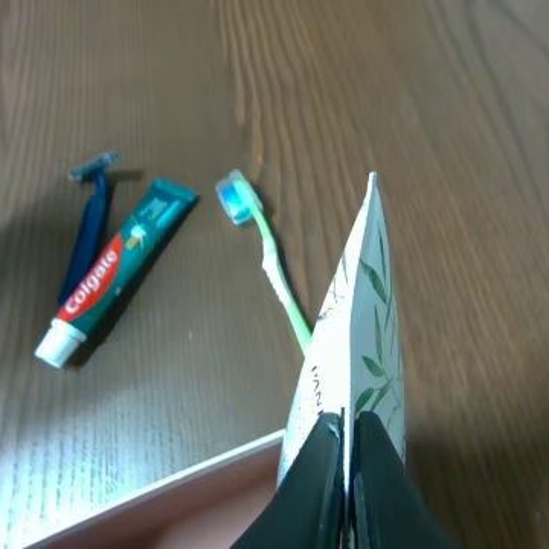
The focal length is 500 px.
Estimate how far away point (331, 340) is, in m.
0.10
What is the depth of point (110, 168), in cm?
37.9
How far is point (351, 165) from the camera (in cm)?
38.3
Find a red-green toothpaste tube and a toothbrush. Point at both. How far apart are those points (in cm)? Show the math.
Red-green toothpaste tube: at (163, 205), depth ≈ 34.9 cm
Toothbrush: at (235, 191), depth ≈ 35.3 cm
Offset across the image ≈ 5.1 cm
Depth offset = 35.3 − 34.9 = 0.4 cm
Distance = √(offset across the image² + depth offset²) = √(5.1² + 0.4²) = 5.1 cm
